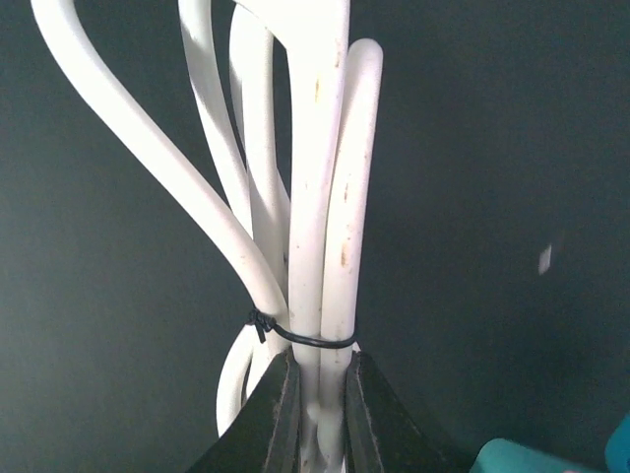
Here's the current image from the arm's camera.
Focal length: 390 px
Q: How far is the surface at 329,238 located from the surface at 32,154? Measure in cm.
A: 11.3
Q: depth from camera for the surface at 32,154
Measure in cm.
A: 12.8
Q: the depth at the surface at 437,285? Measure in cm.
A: 16.7
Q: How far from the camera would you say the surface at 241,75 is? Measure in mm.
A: 109
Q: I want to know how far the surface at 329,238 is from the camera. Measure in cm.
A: 7.6
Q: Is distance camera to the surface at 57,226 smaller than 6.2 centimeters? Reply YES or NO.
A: NO
